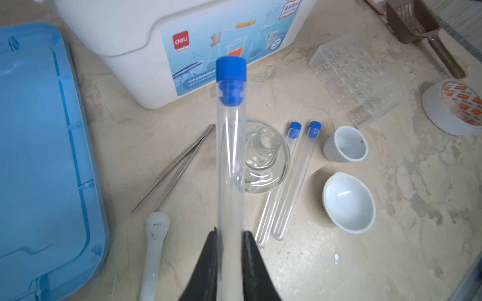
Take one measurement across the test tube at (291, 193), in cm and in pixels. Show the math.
Real size ≈ 15.9 cm
Opposite edges: (276, 239), (315, 121)
Size in pixels = √((315 − 276)² + (239 − 121)²) = 124 px
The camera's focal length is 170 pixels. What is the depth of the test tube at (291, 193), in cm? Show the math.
Depth = focal length × real size ÷ size in pixels = 170 × 15.9 ÷ 124 = 21.8 cm
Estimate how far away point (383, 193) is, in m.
0.237
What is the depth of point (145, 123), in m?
0.231
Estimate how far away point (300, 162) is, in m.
0.237
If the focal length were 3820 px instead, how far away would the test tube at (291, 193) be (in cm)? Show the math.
Depth = focal length × real size ÷ size in pixels = 3820 × 15.9 ÷ 124 = 489.8 cm
